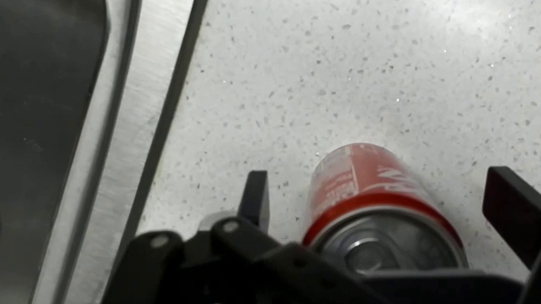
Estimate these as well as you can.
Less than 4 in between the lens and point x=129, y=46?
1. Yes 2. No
2. No
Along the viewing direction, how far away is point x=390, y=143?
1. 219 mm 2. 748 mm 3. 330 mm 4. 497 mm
1. 219 mm
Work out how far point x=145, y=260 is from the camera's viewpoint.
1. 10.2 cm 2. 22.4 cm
1. 10.2 cm
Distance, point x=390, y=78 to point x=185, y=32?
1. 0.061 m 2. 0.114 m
2. 0.114 m
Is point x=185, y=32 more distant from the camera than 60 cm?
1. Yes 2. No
2. No
